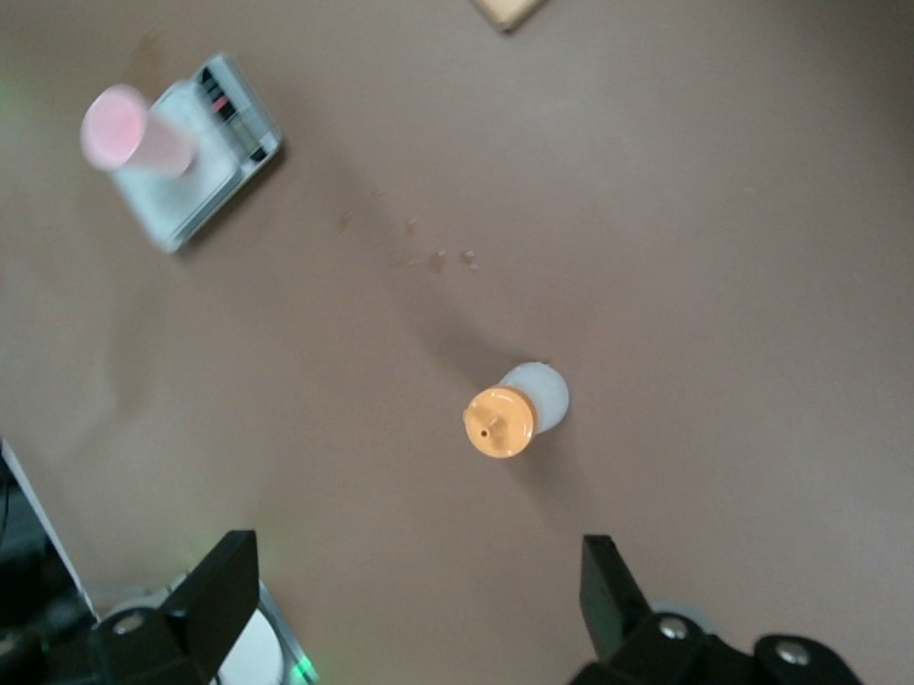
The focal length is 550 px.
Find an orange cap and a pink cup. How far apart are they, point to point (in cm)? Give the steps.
Orange cap: pixel (500, 417), depth ≈ 41.4 cm
Pink cup: pixel (122, 134), depth ≈ 56.1 cm
Difference across the image ≈ 46.3 cm
Depth difference = 56.1 − 41.4 = 14.7 cm
Total distance = √(difference across the image² + depth difference²) = √(46.3² + 14.7²) = 48.6 cm
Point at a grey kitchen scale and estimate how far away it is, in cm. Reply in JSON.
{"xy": [214, 106], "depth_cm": 64.1}
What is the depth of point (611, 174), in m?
0.536
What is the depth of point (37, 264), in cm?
76.1
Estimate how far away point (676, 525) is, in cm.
53.2
